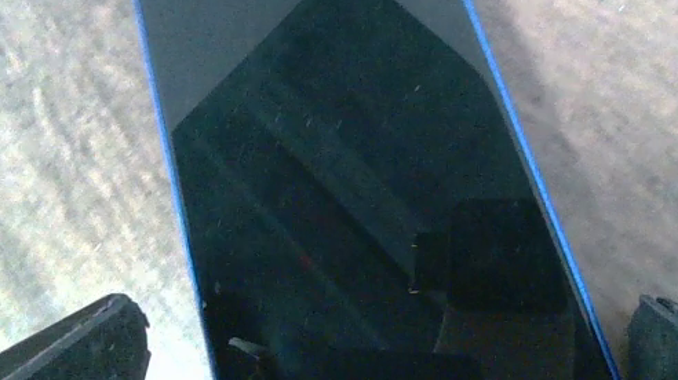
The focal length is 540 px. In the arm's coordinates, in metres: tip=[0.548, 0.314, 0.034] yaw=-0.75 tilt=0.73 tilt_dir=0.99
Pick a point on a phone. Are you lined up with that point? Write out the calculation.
Phone: pixel (397, 313)
Where the gripper would land if lowered vertically: (387, 328)
Error right in the image ≈ 0.003 m
Error up in the image ≈ 0.003 m
Image right, in the arm's axes = (cos(yaw), sin(yaw)) = (cos(-0.75), sin(-0.75)) = (0.732, -0.682)
Image up, in the arm's axes = (-sin(yaw), cos(yaw)) = (0.682, 0.732)
Move = error right × image right + error up × image up = 0.003 × (0.732, -0.682) + 0.003 × (0.682, 0.732) = (0.004, 0.000) m
Goal = tip + move = (0.548, 0.314) + (0.004, 0.000) = (0.552, 0.314) m
Distance to move = √(0.004² + 0.000²) = 0.004 m
Lined up (within 0.02 m)? 0.004 < 0.02, so yes
